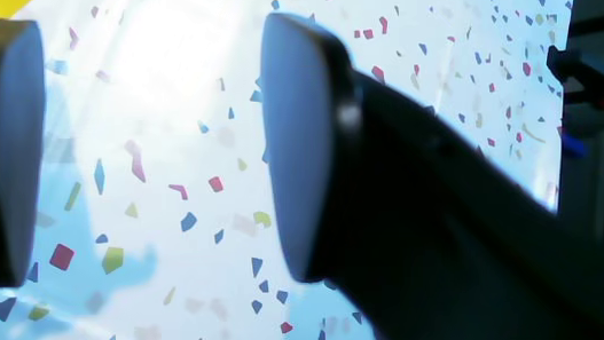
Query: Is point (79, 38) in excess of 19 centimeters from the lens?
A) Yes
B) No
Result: A
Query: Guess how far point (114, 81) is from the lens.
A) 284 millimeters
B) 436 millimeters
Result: A
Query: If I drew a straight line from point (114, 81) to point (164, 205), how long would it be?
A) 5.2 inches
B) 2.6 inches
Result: B
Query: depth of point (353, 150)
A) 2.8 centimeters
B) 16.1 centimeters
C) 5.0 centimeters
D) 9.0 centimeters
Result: D
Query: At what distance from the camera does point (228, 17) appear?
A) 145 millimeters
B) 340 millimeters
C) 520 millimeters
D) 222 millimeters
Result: B
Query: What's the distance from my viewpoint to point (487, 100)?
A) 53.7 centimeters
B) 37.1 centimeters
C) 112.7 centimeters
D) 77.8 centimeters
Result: A
